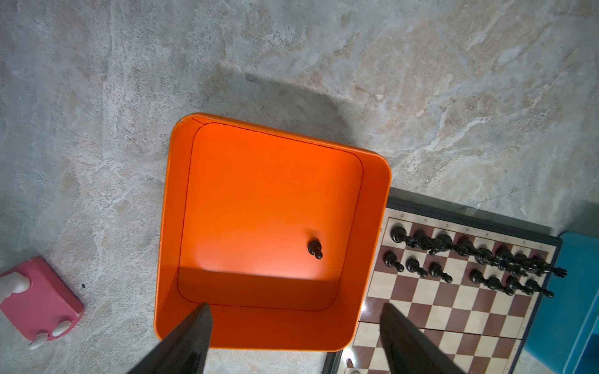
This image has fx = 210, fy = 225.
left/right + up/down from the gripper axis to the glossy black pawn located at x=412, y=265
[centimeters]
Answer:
To line the gripper up with the glossy black pawn located at x=412, y=265 in its own frame, it should move 14.0 cm to the right and 9.5 cm down.
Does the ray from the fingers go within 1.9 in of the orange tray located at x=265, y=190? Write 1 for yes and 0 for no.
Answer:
1
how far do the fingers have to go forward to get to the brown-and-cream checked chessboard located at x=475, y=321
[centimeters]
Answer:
11.7 cm ahead.
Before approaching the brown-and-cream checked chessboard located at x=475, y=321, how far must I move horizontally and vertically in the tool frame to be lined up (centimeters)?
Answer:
To center the brown-and-cream checked chessboard located at x=475, y=321 on the tool axis, the gripper moves 24.6 cm to the right and 18.6 cm down.
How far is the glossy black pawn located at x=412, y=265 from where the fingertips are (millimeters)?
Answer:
The glossy black pawn located at x=412, y=265 is 208 mm away.
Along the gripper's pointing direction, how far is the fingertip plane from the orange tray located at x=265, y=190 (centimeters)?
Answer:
It's 14.2 cm.
